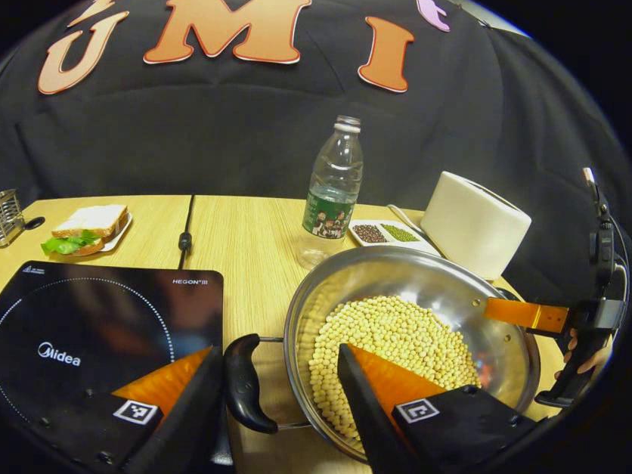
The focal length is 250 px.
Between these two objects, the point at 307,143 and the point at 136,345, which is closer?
the point at 136,345

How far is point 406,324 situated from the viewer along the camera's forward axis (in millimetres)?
239

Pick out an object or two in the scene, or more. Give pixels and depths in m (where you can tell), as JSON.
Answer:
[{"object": "steel pot", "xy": [396, 277], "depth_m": 0.264}, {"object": "sandwich plate", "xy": [86, 230], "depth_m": 0.231}, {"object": "water bottle", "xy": [332, 188]}, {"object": "black induction cooktop", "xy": [94, 324], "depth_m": 0.117}, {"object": "cable", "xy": [185, 237]}]

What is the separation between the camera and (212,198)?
509 millimetres

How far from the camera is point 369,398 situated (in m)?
0.082

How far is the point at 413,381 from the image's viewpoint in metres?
0.091

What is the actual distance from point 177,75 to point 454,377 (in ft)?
2.262

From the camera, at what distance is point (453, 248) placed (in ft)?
1.353

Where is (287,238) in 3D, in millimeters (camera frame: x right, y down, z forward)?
(-48, 3, 407)

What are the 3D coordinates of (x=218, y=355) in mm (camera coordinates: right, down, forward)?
(-55, 80, 118)

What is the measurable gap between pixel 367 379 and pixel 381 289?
0.173 metres

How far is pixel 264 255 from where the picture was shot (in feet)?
1.140

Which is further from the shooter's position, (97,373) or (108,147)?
(108,147)

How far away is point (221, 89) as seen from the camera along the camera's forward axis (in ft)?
1.211

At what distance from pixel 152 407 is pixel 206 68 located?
1.803 feet

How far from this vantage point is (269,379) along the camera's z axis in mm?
178

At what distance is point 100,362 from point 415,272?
0.316 metres
